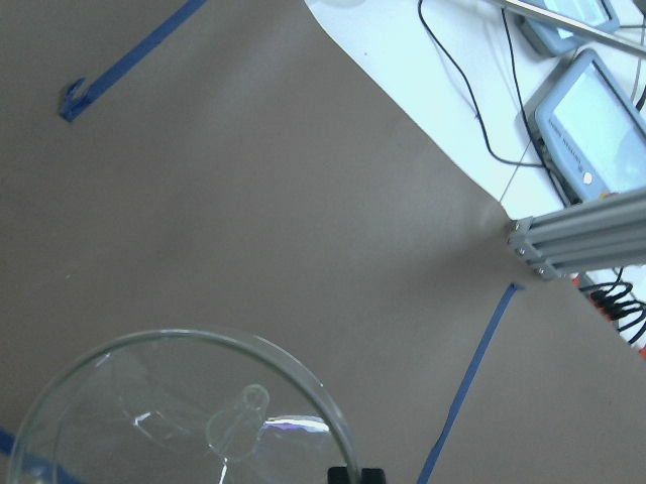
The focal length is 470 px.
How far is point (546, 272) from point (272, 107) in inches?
12.84

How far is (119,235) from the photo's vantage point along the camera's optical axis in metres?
0.330

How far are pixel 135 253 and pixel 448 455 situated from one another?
315 millimetres

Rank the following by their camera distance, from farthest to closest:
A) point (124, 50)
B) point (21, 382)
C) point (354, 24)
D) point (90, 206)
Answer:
point (354, 24) > point (124, 50) > point (90, 206) > point (21, 382)

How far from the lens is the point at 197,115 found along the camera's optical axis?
372mm

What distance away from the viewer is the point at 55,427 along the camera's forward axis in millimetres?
214

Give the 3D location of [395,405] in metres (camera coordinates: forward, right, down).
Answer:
(0.402, 0.061, 0.138)

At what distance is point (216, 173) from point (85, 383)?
19.5 centimetres

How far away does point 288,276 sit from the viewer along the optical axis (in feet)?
1.249

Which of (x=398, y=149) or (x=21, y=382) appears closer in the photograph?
(x=21, y=382)

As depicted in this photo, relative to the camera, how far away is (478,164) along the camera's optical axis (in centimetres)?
64.7

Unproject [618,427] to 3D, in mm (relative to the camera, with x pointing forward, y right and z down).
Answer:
(521, 329, 204)

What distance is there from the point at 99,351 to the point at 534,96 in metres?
0.719

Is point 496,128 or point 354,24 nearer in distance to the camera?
point 354,24

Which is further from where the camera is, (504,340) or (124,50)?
(504,340)

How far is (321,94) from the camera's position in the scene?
0.428 m

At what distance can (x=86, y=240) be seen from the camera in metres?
0.320

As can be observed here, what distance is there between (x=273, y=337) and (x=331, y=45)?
10.84 inches

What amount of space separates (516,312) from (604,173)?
1.219 ft

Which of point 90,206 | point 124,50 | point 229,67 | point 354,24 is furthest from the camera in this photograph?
point 354,24

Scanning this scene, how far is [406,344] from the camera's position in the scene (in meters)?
0.418

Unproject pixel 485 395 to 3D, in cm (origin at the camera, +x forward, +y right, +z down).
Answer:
(44.6, 15.3, 14.4)

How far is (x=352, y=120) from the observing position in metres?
0.438
